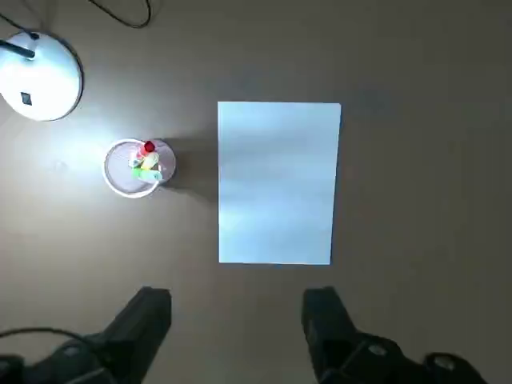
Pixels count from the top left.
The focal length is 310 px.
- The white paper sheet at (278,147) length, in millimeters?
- Around 295 millimeters, longest side.
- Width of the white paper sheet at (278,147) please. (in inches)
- roughly 8.2 inches
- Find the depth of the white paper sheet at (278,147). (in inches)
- About 21.6 inches.
